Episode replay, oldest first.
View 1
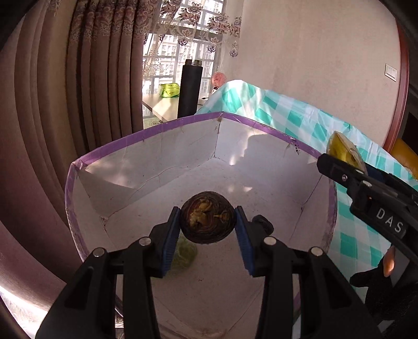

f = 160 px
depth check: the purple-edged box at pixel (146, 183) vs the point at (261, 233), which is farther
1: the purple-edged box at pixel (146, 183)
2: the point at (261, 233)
1: the purple-edged box at pixel (146, 183)
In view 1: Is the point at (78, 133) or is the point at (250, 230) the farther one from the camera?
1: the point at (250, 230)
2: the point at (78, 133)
2: the point at (78, 133)
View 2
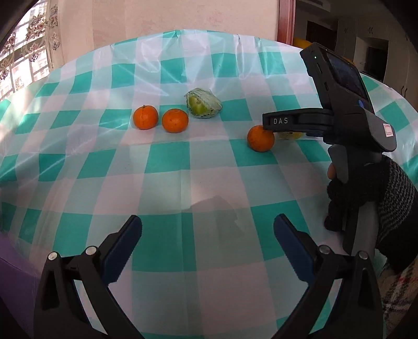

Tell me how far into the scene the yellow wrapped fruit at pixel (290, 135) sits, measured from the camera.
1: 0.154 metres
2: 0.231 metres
2: 0.231 metres
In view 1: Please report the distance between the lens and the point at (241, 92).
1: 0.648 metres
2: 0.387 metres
2: 0.387 metres
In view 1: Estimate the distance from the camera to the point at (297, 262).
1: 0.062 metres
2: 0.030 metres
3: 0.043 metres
1: 0.062 metres
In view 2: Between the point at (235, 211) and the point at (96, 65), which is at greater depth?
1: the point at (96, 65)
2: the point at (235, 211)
1: the point at (96, 65)
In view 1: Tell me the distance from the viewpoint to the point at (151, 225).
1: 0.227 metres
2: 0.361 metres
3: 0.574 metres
1: 0.227 metres
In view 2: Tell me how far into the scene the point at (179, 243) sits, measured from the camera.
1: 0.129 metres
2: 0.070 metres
1: 0.129 metres
